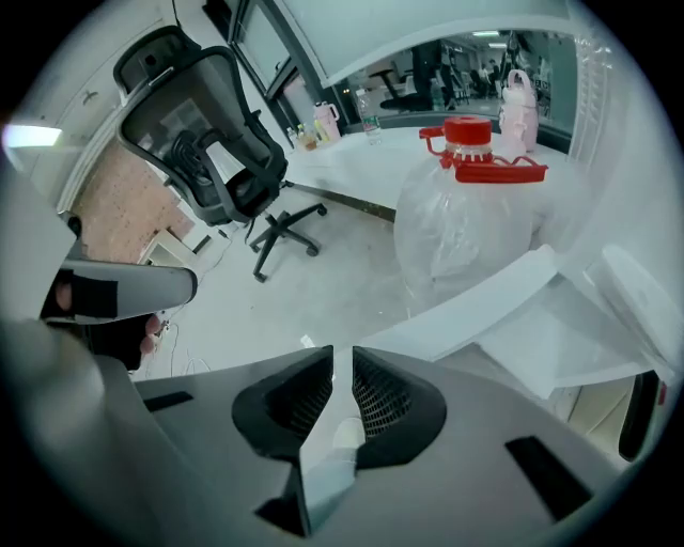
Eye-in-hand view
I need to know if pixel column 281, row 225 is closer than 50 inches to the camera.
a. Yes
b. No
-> a.
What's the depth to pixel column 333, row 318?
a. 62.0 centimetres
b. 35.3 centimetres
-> a.
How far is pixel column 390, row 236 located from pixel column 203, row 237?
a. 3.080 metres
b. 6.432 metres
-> a.
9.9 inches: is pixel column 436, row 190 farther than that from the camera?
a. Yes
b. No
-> b.
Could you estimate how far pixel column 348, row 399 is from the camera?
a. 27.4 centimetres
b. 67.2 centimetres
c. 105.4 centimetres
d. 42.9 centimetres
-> d.
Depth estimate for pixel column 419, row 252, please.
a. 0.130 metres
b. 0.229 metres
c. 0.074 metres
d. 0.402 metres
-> b.
